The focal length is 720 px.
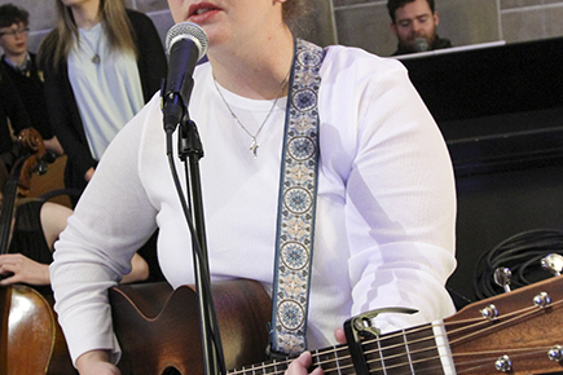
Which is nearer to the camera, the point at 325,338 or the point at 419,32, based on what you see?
the point at 325,338

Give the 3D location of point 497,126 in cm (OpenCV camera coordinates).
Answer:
(64, -18, 218)

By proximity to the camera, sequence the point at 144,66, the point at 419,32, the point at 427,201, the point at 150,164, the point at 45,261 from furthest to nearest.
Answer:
the point at 419,32, the point at 144,66, the point at 45,261, the point at 150,164, the point at 427,201

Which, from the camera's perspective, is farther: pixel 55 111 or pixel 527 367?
pixel 55 111

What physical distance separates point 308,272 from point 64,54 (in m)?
1.89

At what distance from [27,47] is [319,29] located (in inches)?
63.1

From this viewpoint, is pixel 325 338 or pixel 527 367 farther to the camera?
pixel 325 338

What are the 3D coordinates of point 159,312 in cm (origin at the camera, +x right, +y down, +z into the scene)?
(-22, 23, 132)

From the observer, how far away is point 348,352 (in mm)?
929

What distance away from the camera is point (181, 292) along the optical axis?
124cm

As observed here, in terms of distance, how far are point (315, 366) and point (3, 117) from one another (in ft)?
10.0

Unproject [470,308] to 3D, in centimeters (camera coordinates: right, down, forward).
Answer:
(22, 14, 85)

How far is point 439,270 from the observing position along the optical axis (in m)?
1.01

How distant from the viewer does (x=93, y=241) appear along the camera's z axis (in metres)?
1.36

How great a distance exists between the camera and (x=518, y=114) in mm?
2341

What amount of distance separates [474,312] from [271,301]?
0.38 meters

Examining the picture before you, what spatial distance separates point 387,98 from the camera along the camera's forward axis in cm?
106

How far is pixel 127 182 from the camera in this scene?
129 cm

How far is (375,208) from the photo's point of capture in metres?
1.04

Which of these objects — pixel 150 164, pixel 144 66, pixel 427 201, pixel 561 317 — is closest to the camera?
pixel 561 317

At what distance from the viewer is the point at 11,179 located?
2.09 metres

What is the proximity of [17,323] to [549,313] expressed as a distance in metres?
1.48

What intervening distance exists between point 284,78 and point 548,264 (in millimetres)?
556
